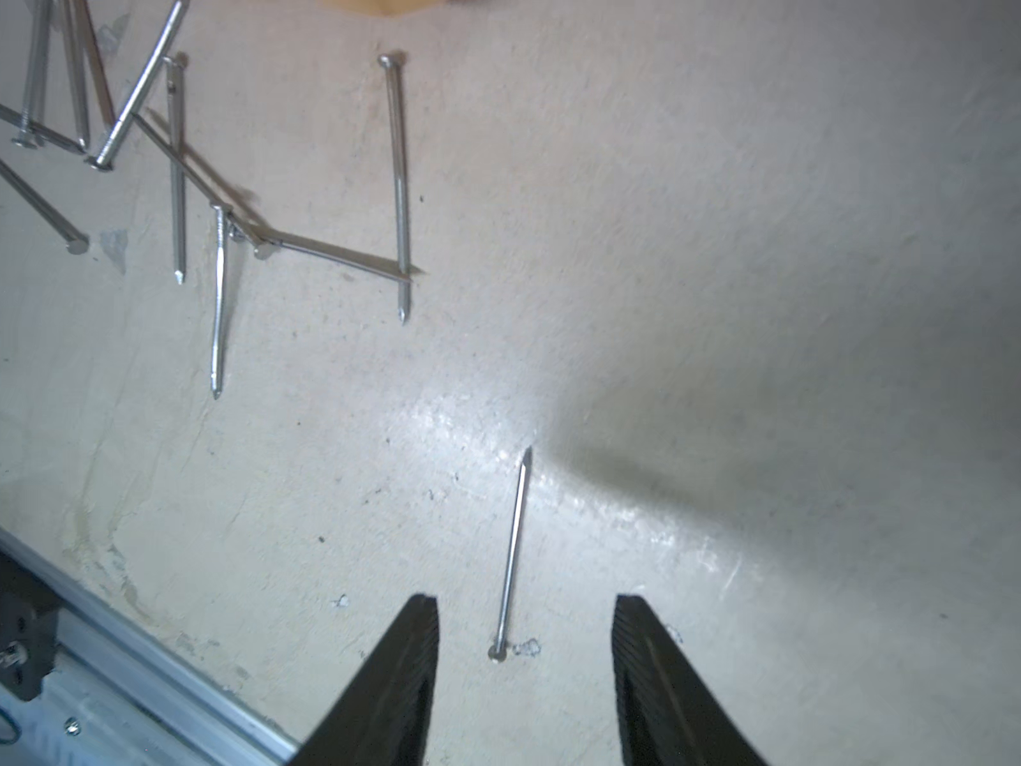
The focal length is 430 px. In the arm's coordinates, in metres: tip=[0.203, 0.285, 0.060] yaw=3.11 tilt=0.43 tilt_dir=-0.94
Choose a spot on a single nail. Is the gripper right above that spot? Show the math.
Single nail: pixel (512, 549)
Spot straight below the gripper: (568, 517)
Gap right in the picture ≈ -0.021 m
Gap up in the picture ≈ -0.015 m
Picture right, in the arm's axes = (cos(yaw), sin(yaw)) = (cos(3.11), sin(3.11)) = (-1.000, 0.032)
Picture up, in the arm's axes = (-sin(yaw), cos(yaw)) = (-0.032, -1.000)
Move = gap right · picture right + gap up · picture up = -0.021 · (-1.000, 0.032) + (-0.015) · (-0.032, -1.000) = (0.021, 0.014) m
Goal = tip + move = (0.203, 0.285) + (0.021, 0.014) = (0.224, 0.299) m
Distance to move = √(0.021² + 0.014²) = 0.025 m
Lined up (within 0.02 m)? 0.025 ≥ 0.02, so no
